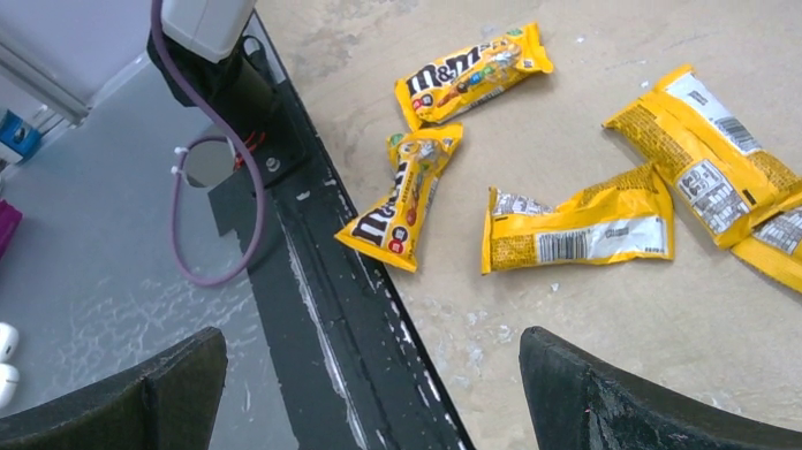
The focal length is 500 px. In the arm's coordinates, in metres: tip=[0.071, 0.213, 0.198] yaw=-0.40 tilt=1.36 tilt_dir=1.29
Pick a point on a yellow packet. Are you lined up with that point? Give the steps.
Yellow packet: at (468, 77)
Going straight down, the gripper lands at: (522, 428)
Gap right in the picture ≈ -0.005 m
Gap up in the picture ≈ 0.271 m
Picture right, in the arm's axes = (cos(yaw), sin(yaw)) = (cos(-0.40), sin(-0.40)) = (0.921, -0.389)
Picture up, in the arm's axes = (-sin(yaw), cos(yaw)) = (0.389, 0.921)
Move = gap right · picture right + gap up · picture up = -0.005 · (0.921, -0.389) + 0.271 · (0.389, 0.921) = (0.101, 0.252) m
Target = tip + move = (0.071, 0.213) + (0.101, 0.252) = (0.172, 0.465) m
Distance to move = √(0.101² + 0.252²) = 0.271 m
Lined up (within 0.02 m)? 0.271 ≥ 0.02, so no
